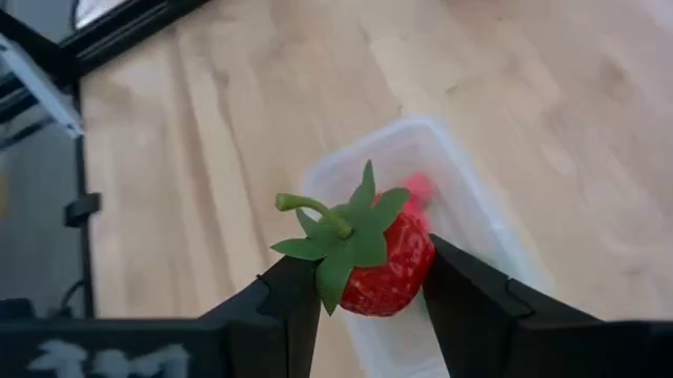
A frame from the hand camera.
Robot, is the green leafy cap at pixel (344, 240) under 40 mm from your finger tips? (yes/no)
yes
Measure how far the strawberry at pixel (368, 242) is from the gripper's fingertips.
27 mm
